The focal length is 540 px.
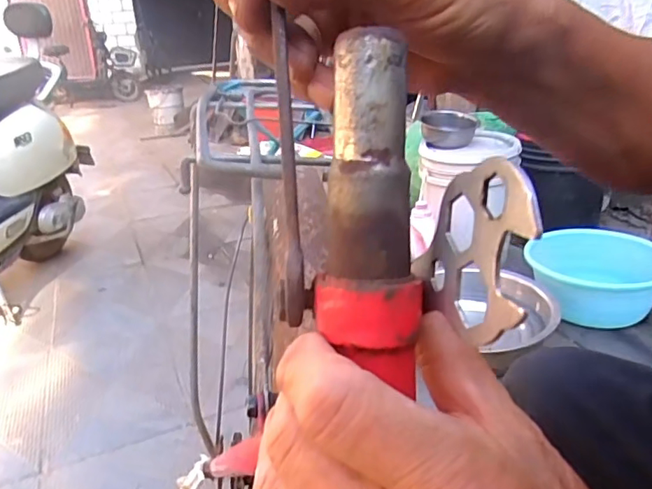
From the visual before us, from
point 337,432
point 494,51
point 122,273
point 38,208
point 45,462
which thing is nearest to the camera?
point 337,432

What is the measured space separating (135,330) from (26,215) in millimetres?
495

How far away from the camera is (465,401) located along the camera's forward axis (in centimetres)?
16.5

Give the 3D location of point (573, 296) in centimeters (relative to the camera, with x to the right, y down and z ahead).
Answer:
(59.6, 12.5, 128.6)

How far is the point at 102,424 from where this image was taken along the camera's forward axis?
1152mm

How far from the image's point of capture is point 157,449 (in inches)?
42.71

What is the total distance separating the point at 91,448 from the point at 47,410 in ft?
0.649

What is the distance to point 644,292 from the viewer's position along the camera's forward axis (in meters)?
1.210

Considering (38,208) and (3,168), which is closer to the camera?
(3,168)

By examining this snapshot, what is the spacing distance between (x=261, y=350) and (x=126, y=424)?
1018 millimetres

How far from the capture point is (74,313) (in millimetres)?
1613

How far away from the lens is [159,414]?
1177mm

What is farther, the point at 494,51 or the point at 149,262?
the point at 149,262

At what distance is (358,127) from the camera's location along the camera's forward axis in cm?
14.8

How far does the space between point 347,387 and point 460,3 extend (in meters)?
0.134

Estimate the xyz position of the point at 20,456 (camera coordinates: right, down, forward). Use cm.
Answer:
(-60.9, 42.3, 107.7)

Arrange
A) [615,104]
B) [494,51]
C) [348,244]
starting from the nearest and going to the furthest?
[348,244], [494,51], [615,104]

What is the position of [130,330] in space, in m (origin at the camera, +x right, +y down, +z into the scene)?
(-0.562, 0.247, 1.546)

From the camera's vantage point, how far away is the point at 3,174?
1.562 meters

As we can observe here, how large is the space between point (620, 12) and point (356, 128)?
1.722 metres

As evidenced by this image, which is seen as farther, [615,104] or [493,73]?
[615,104]

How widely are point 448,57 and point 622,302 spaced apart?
124.2 cm

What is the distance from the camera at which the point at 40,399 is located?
125.1 cm
